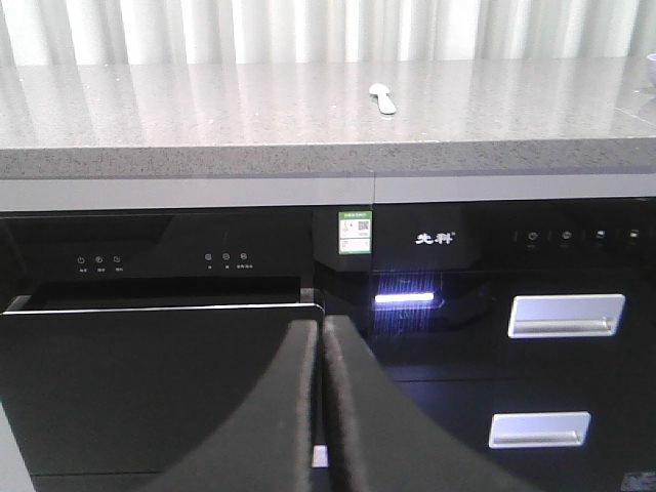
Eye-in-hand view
Of the point at column 318, row 67 and the point at column 602, row 405, the one in front from the camera's view is the point at column 602, row 405.
Of the point at column 616, row 290 and the point at column 487, row 55, the one in front from the camera's view is the point at column 616, row 290.
In this image, the depth of the point at column 593, row 316 is roughly 0.769 metres.
From the viewpoint of this photo, the point at column 386, row 130 is 0.679 metres away.
The camera is separated from the point at column 45, row 257 by 0.702 metres.
The straight-line distance between the point at column 487, row 55 and the point at column 45, row 257 is 1.039 metres.
The point at column 318, row 67 and the point at column 593, row 316 sit about 0.735 metres from each other.
